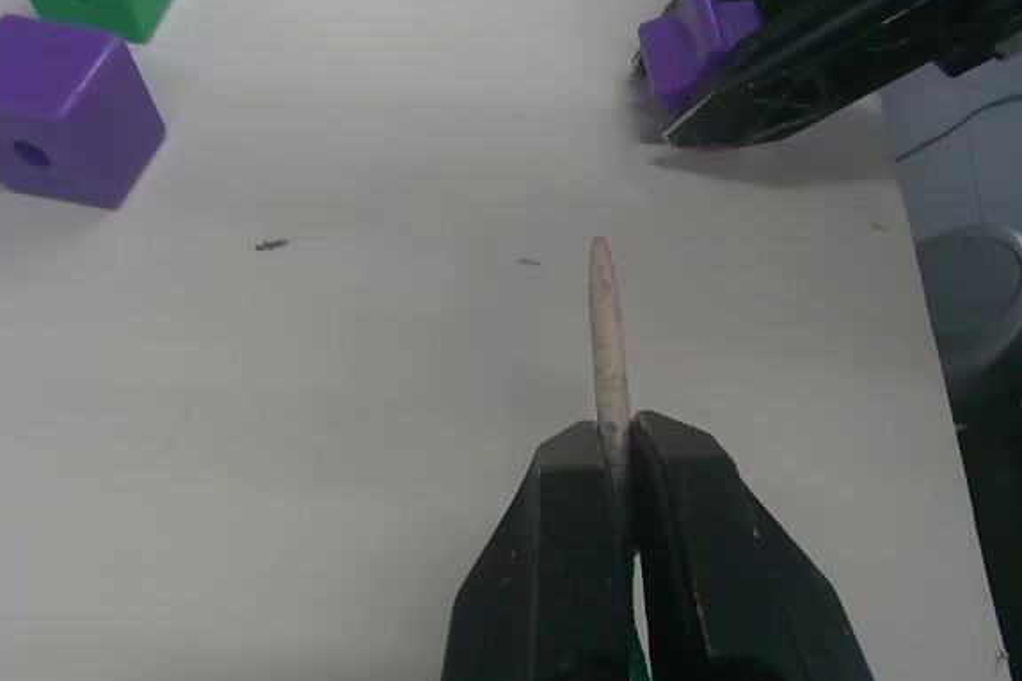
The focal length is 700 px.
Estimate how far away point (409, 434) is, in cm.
14.2
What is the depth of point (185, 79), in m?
0.191
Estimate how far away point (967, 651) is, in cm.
13.2
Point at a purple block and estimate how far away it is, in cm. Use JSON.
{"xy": [75, 125], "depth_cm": 14.6}
